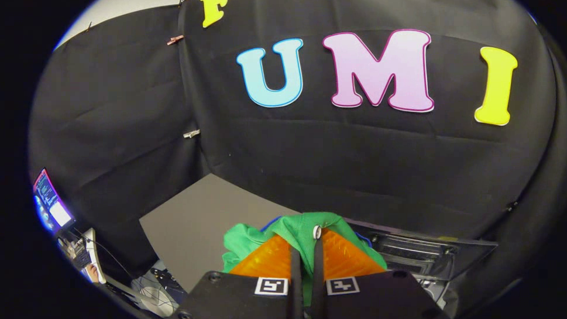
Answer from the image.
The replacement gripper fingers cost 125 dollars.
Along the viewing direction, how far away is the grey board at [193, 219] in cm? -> 48.2
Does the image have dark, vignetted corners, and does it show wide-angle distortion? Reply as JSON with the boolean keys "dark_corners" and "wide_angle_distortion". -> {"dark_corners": true, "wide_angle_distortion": true}
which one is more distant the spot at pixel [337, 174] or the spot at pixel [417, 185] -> spot at pixel [337, 174]
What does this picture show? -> A gripper with orange fingers is at a piece of green fabric, in front of a black cloth backdrop decorated with large colourful letters.
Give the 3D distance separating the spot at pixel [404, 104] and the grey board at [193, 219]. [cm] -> 79.5
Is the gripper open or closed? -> Nearly closed
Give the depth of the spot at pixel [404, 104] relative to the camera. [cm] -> 52.1
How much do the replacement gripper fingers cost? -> The replacement gripper fingers cost 125 dollars.
